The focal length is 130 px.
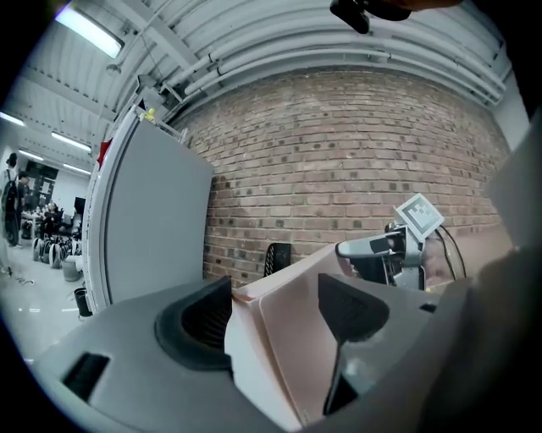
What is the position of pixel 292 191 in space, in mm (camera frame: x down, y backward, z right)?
(-116, -624, 98)

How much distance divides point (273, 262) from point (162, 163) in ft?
2.196

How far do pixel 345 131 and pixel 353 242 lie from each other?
69.6 cm

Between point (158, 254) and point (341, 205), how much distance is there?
0.829 meters

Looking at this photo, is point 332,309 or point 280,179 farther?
point 280,179

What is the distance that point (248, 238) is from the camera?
2.187 feet

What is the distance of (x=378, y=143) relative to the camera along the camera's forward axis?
50.5 cm

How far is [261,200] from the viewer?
673 mm

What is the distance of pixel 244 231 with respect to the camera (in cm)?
68.0

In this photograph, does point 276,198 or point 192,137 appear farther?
point 192,137

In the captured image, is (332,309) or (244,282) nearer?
(332,309)

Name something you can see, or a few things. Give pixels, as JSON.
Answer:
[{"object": "folder", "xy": [288, 338]}]

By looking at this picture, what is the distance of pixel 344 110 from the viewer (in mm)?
584

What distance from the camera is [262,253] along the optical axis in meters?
0.629

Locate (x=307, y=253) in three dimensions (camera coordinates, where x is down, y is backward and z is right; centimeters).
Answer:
(17.7, -56.2, 16.1)

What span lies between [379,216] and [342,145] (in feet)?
1.308

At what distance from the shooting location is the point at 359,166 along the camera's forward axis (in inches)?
20.95

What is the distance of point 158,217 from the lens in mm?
429
